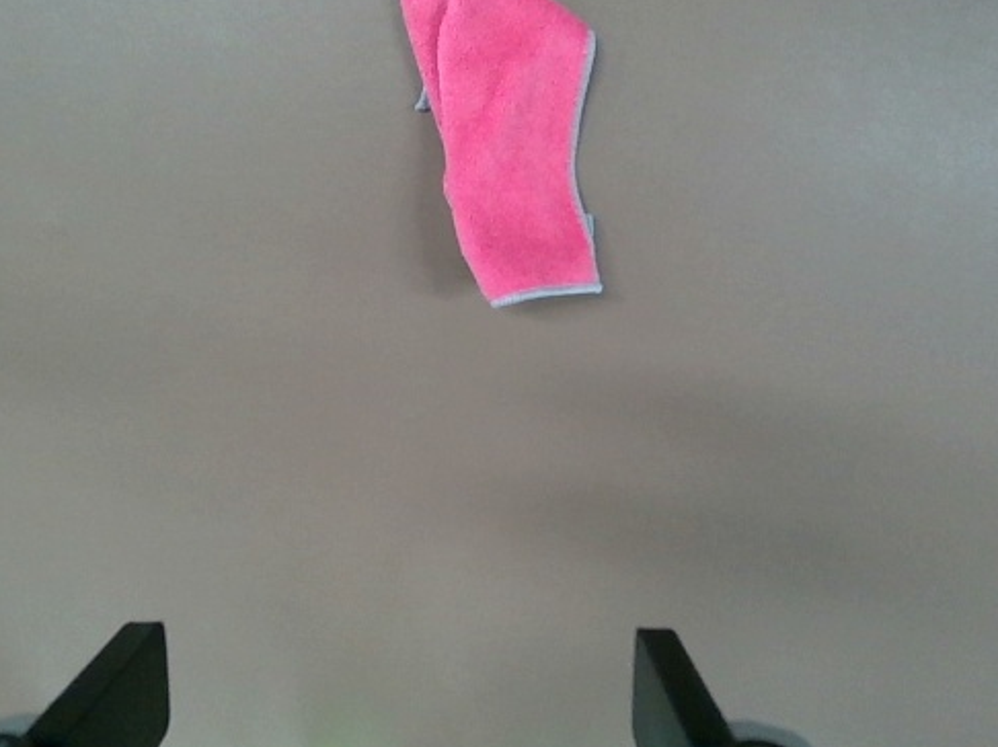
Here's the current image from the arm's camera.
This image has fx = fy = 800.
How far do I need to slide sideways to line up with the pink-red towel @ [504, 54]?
right by 0.041 meters
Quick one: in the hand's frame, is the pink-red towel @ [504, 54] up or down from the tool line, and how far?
up by 0.205 meters
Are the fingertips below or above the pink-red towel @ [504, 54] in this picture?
below
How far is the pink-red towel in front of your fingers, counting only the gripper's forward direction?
0.351 meters
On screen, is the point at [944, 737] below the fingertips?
yes
